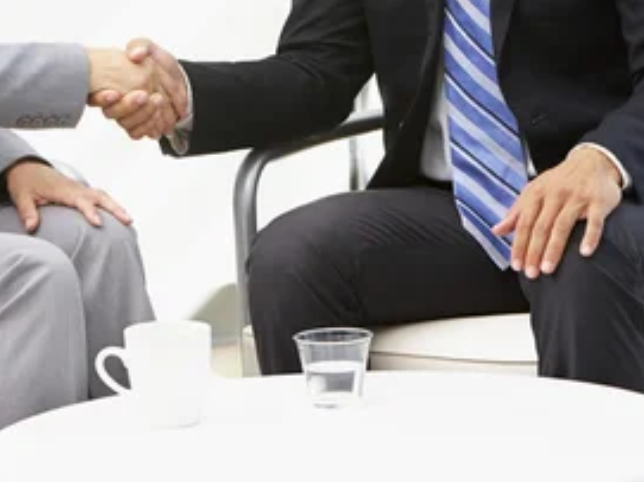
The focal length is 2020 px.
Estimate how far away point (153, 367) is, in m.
2.115
